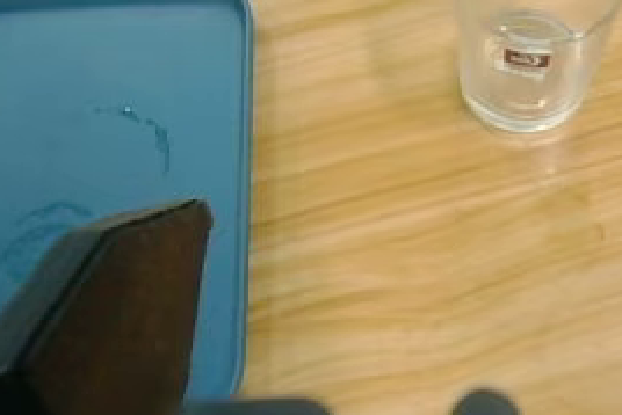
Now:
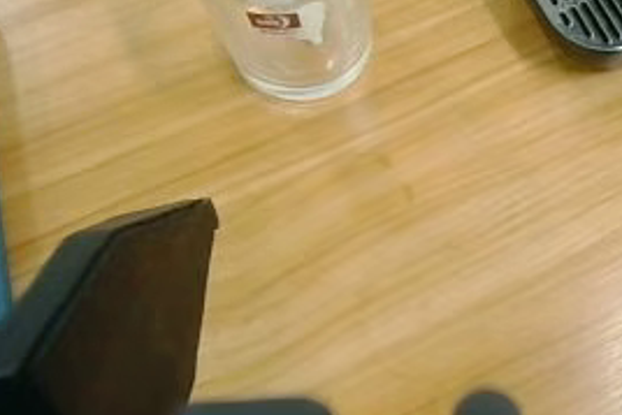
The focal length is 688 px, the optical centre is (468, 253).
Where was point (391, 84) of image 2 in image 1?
[600, 130]
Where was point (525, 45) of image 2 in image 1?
out of view
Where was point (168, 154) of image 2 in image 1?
[392, 163]
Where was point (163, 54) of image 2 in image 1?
[401, 75]
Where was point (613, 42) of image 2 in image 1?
out of view
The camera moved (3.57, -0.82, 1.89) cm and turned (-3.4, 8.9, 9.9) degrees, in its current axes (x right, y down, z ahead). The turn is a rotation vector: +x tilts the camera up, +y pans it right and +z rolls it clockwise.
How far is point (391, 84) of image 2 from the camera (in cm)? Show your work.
Same point in image 1: (600, 130)
Lens distortion: small
Corrected for the turn = (600, 130) rotated by (3.4, -8.9, -9.9) degrees = (467, 78)
Disparity in x = 467 - 391 = 76 px
Pixels from centre = 467 - 468 = -1 px
Depth = (focal length * move right - pixels from centre * move ahead) / disparity = (688 * 3.57 - (-1) * 1.89) / 76 = (2456.16 - (-1.89)) / 76 = 2458.05 / 76 = 32.3 cm
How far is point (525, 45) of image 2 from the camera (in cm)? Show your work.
Same point in image 1: out of view, so can't triangulate
Depth: about 33.6 cm
